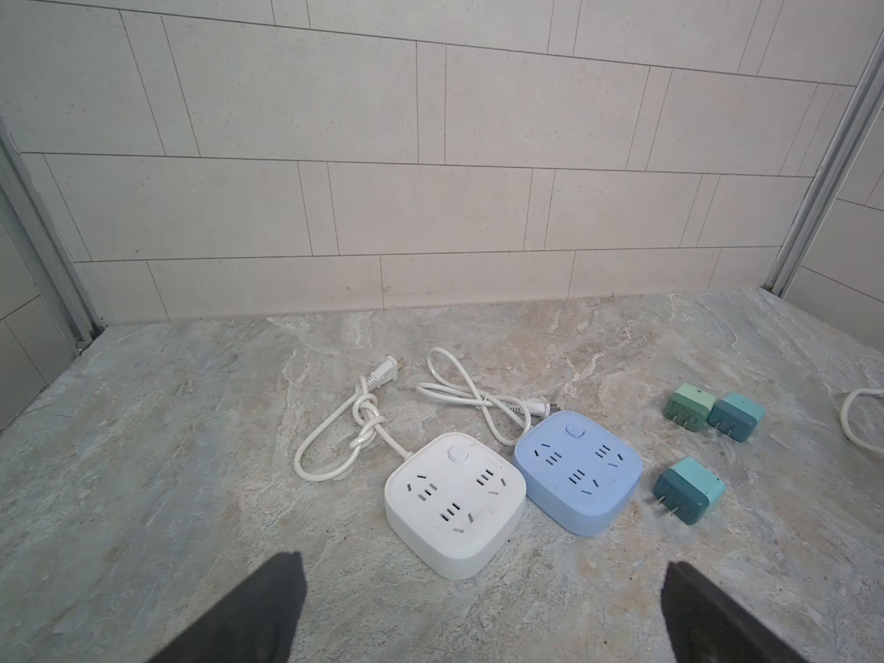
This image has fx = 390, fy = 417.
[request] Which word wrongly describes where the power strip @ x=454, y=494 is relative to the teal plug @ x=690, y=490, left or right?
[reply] right
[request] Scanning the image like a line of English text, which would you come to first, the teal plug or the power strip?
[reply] the power strip
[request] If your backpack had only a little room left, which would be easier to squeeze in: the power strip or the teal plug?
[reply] the teal plug
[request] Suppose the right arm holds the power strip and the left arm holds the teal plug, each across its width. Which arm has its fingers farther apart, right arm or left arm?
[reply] right arm
